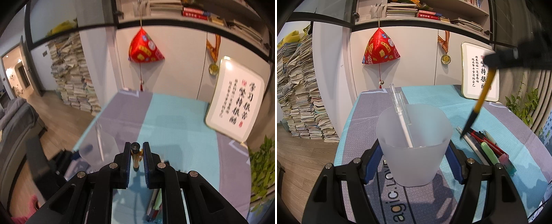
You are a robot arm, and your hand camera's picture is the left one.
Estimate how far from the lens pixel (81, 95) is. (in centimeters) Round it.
109
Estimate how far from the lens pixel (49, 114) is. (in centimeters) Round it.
133
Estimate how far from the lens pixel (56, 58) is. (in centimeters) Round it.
81
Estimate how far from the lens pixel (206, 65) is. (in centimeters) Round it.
43
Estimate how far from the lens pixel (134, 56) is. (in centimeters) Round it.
41
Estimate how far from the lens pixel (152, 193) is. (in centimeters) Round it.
19
